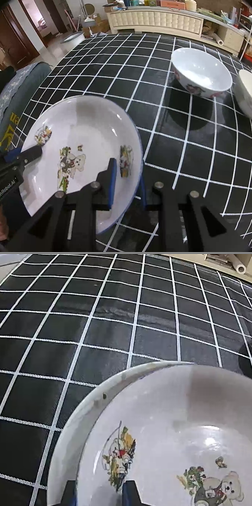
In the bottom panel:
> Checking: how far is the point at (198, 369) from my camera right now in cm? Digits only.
15.3
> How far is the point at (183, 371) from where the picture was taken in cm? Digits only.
15.0
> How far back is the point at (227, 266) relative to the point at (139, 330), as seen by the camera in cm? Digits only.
114.8
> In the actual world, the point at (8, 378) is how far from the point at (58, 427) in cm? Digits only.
6.9
